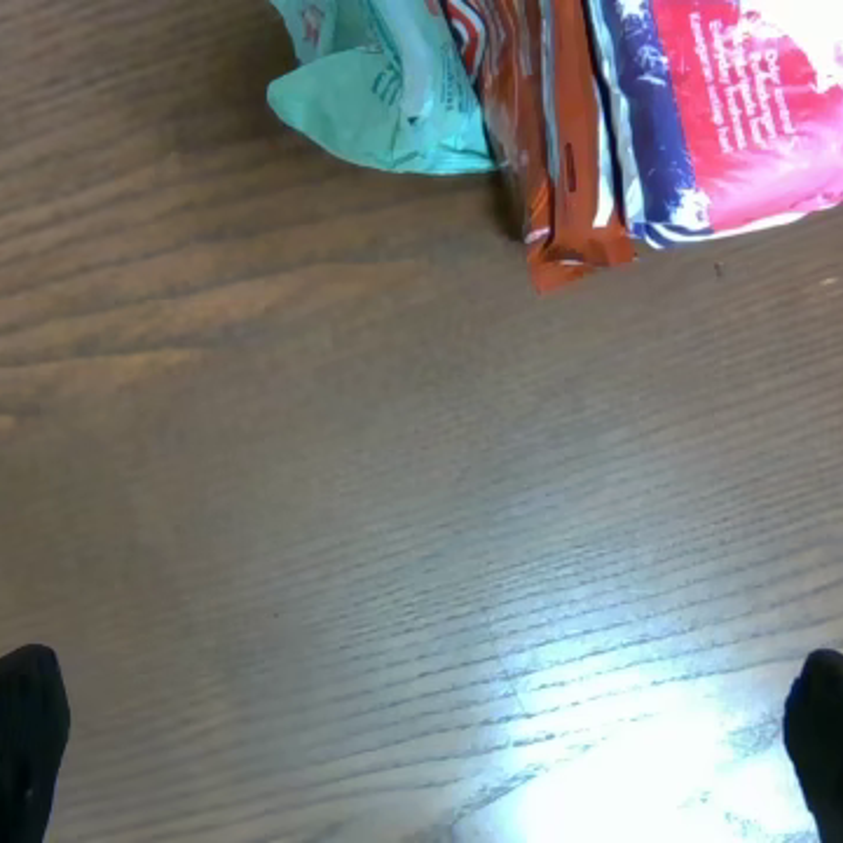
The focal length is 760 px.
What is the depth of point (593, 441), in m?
0.268
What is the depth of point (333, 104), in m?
0.225
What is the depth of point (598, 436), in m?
0.268
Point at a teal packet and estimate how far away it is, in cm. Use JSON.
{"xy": [375, 97], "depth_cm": 22.4}
